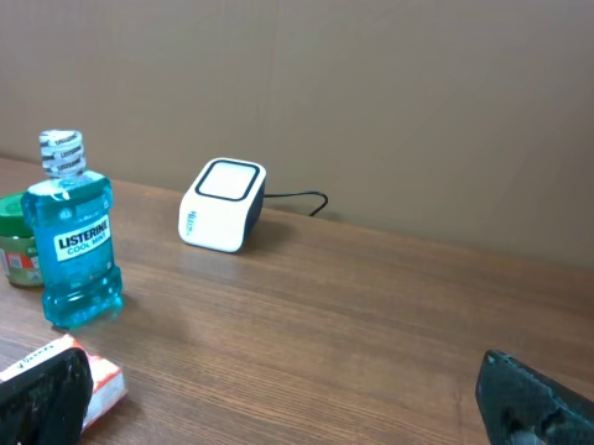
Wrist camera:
Looking at this photo directly, which side of the picture is the bottle at 78,241 on, left or right?
Answer:
left
If the scanner were nudged slightly to the left in the image, would the gap between it and the bottle at 78,241 in the photo shrink?
Answer:
yes
If I nudge the scanner horizontally to increase its separation from the gripper, does it move left or right?
Answer:
left
